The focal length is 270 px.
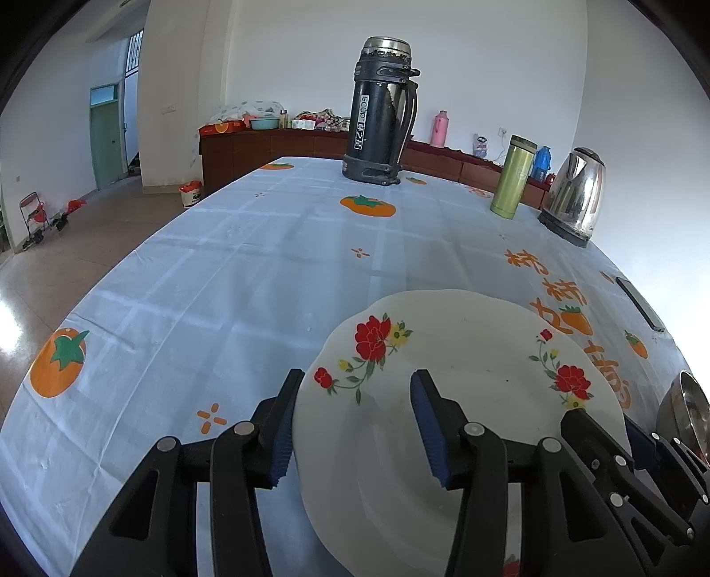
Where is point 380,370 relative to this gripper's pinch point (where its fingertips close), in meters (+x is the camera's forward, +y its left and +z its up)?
(0.011, -0.012, 0.001)

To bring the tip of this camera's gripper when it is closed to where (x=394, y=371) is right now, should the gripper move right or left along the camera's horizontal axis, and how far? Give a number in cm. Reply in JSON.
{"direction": "right", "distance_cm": 2.1}

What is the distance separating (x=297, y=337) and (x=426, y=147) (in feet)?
7.391

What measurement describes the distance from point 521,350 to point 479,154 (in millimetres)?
2585

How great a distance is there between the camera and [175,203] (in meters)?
2.407

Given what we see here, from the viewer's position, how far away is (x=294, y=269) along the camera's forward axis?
0.823ft

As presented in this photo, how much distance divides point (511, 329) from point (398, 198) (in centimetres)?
37.2

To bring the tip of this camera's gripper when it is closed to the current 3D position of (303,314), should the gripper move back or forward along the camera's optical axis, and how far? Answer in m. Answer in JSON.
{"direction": "forward", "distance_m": 0.076}

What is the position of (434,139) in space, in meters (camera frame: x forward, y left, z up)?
(2.010, -0.676, 1.458)

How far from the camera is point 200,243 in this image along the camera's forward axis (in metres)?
0.275

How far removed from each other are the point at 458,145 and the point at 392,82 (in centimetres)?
216.7

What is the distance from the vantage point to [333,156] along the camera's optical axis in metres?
1.990

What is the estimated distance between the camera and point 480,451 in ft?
0.204

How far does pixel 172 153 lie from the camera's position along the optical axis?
2.356 meters

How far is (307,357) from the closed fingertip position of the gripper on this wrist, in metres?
0.056

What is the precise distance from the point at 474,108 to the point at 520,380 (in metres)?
2.646

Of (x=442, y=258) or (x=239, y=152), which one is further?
(x=239, y=152)

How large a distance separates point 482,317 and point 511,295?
136mm

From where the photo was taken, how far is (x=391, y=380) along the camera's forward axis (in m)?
0.144

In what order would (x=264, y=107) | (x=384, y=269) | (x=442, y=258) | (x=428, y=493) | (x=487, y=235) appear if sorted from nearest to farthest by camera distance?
(x=428, y=493) → (x=384, y=269) → (x=442, y=258) → (x=487, y=235) → (x=264, y=107)

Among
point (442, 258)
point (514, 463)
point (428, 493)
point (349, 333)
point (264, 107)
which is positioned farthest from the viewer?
point (264, 107)

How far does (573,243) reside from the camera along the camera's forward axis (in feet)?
1.628

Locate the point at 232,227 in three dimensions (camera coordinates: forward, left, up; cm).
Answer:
(31.1, 15.8, 9.9)

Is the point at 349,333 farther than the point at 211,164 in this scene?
No

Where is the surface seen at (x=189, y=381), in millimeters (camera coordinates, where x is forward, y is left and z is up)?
(144, 106, -47)

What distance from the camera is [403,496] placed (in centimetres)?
10.1

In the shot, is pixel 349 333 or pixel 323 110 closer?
pixel 349 333
